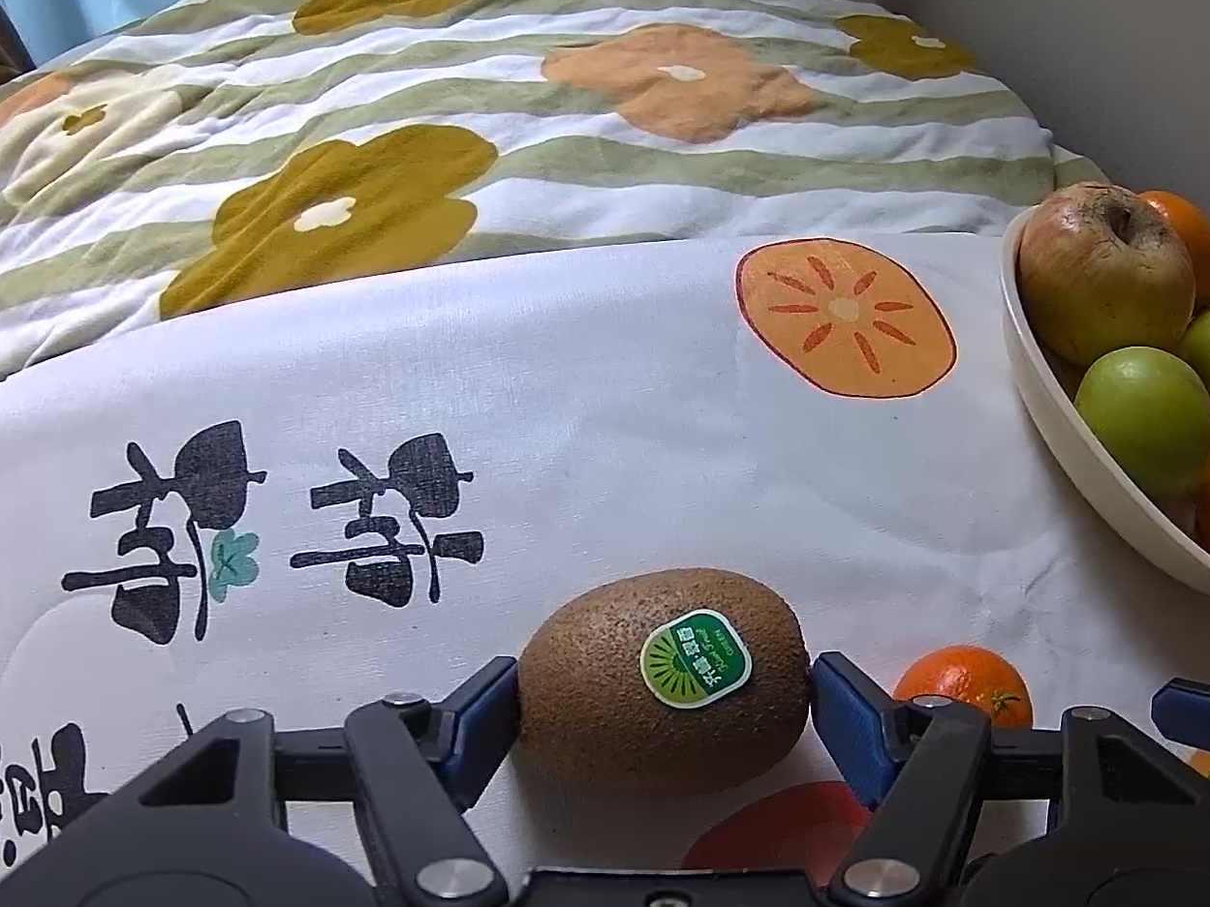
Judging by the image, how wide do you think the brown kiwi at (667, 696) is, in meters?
Looks like 0.06 m.
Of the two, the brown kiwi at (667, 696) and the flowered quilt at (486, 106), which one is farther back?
The flowered quilt is the farther one.
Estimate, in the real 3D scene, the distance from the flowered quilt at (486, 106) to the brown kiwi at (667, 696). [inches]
roughly 25 in
